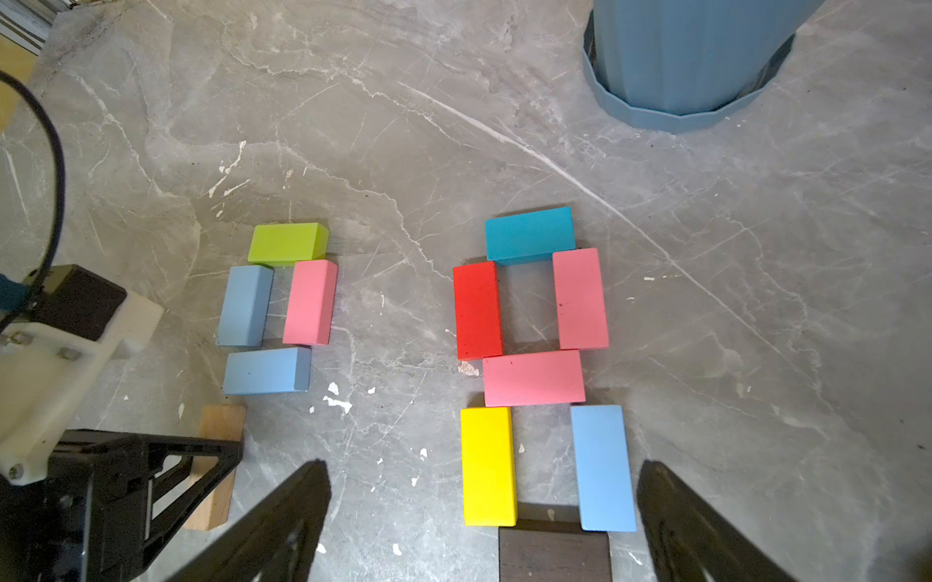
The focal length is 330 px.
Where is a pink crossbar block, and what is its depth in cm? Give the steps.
Location: (525, 379)
Endpoints: (484, 381), (582, 375)
Size in pixels = √((582 − 484)² + (381 − 375)²) = 98 px
Real size ≈ 5.8 cm
Distance = focal length × real size ÷ size in pixels = 330 × 5.8 ÷ 98 = 19.5 cm
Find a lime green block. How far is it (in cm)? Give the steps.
Location: (283, 243)
Endpoints: (251, 246), (327, 244)
Size in pixels = √((327 − 251)² + (246 − 244)²) = 76 px
Real size ≈ 6.4 cm
Distance = focal length × real size ÷ size in pixels = 330 × 6.4 ÷ 76 = 27.8 cm
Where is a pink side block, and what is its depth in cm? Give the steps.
Location: (577, 273)
Endpoints: (576, 250), (584, 348)
Size in pixels = √((584 − 576)² + (348 − 250)²) = 98 px
Real size ≈ 5.9 cm
Distance = focal length × real size ÷ size in pixels = 330 × 5.9 ÷ 98 = 19.9 cm
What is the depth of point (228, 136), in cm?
32.2
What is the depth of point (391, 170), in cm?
27.5
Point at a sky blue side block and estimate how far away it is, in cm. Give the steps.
Location: (603, 467)
Endpoints: (576, 471), (630, 466)
Size in pixels = √((630 − 576)² + (471 − 466)²) = 54 px
Real size ≈ 2.8 cm
Distance = focal length × real size ÷ size in pixels = 330 × 2.8 ÷ 54 = 17.1 cm
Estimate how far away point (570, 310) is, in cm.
20.5
